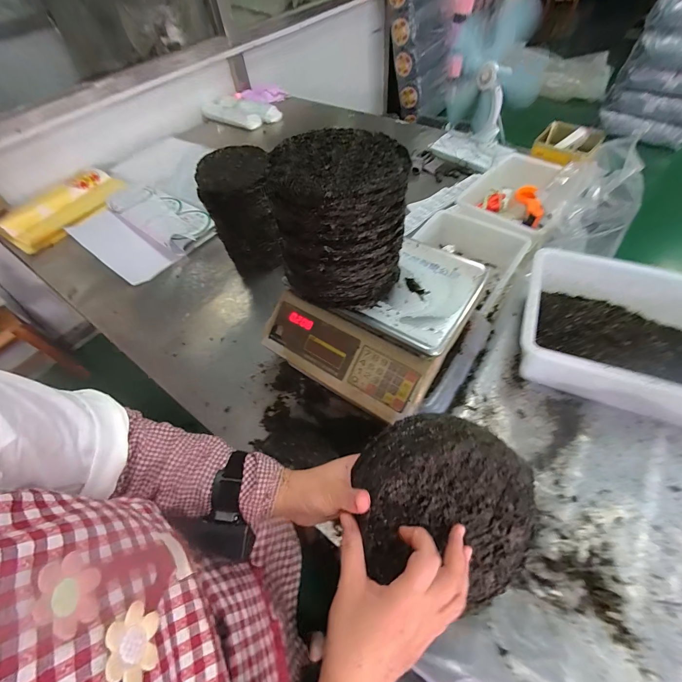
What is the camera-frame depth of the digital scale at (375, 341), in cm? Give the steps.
Edge pixels: (414, 240), (330, 390)
Actual span parallel to the image plane ≈ 32.9 cm
Span in pixels = √((414 − 330)² + (390 − 240)²) = 172 px
Focal length ≈ 330 px
Depth = focal length × actual span / span in pixels = 330 × 32.9 / 172 = 63.1 cm
